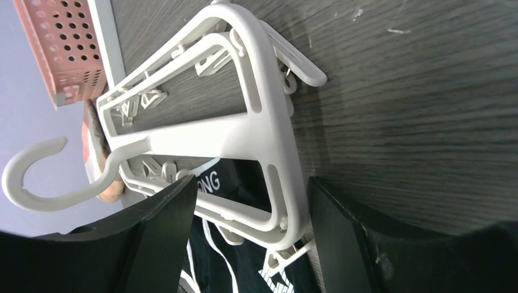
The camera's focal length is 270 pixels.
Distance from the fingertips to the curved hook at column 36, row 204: 0.17 m.
